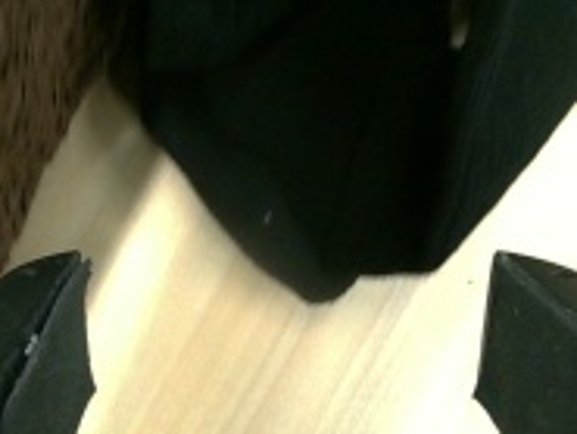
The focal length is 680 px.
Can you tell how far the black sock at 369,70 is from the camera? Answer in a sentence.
In this image, the depth of the black sock at 369,70 is roughly 0.200 metres.

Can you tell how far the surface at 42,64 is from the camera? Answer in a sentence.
In this image, the depth of the surface at 42,64 is roughly 0.136 metres.

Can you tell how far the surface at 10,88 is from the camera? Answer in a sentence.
In this image, the depth of the surface at 10,88 is roughly 0.124 metres.

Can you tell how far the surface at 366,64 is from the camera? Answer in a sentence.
In this image, the depth of the surface at 366,64 is roughly 0.200 metres.

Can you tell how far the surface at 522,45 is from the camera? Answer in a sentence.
In this image, the depth of the surface at 522,45 is roughly 0.195 metres.

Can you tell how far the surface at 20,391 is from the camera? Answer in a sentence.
In this image, the depth of the surface at 20,391 is roughly 0.069 metres.

